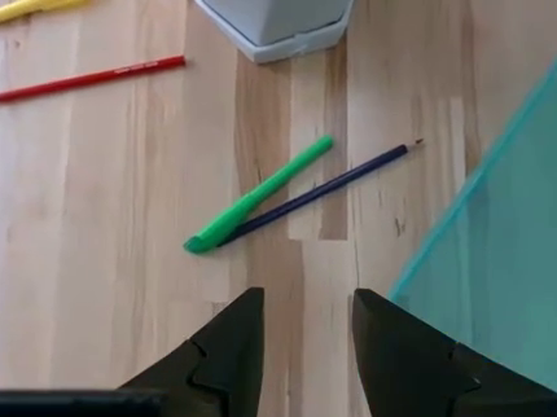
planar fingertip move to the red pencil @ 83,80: 16.9 cm to the left and 5.9 cm up
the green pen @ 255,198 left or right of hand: left
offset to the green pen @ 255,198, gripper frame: 2.7 cm to the left, 2.5 cm down and 20.7 cm forward
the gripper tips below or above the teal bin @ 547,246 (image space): below
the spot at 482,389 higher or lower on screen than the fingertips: lower
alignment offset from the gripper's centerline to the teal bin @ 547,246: 18.4 cm to the right and 5.4 cm down
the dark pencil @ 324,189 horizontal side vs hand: right
